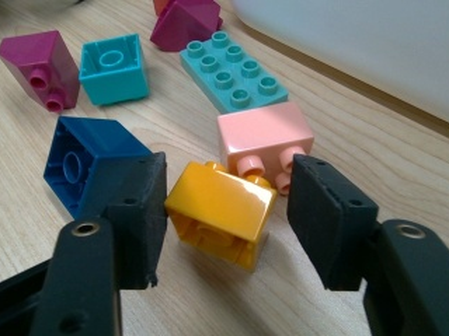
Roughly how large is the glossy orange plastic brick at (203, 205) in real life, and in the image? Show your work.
Real size ~ 2.6 cm
Endpoints: (169, 193), (263, 227)
Size in the image = sqrt((263 - 169)**2 + (227 - 193)**2) = 100 px
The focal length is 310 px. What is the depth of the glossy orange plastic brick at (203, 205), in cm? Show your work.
Distance = focal length * real size / size in the image = 310 * 2.6 / 100 = 8.1 cm
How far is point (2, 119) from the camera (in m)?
0.18
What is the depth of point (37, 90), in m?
0.16
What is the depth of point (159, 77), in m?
0.18
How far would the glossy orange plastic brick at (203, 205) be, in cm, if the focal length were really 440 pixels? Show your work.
Distance = focal length * real size / size in the image = 440 * 2.6 / 100 = 11.4 cm
